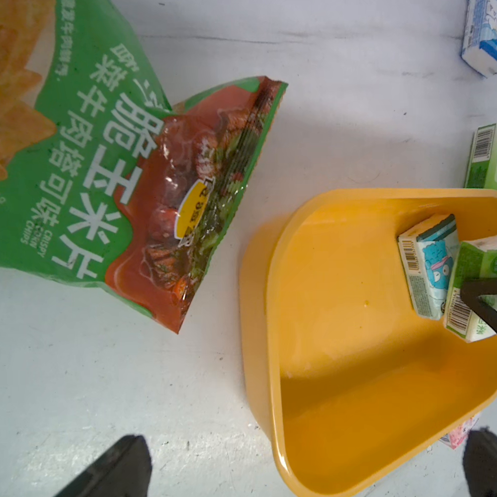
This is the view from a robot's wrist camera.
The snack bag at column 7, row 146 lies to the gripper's left.
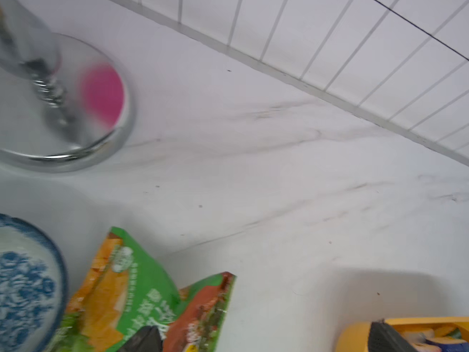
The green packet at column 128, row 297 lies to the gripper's left.
